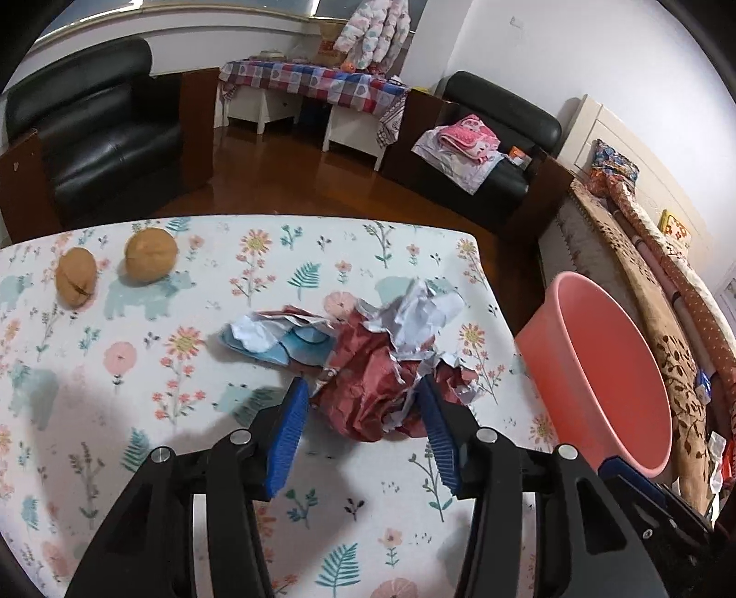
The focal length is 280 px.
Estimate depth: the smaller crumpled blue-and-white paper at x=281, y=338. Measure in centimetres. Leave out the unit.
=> 12.7
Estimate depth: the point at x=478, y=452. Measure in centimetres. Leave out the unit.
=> 6.9
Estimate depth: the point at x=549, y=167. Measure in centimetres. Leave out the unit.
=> 100.3
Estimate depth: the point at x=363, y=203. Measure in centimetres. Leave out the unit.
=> 122.8
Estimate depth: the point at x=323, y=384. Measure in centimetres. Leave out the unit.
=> 11.9
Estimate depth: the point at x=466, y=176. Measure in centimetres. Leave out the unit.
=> 118.3
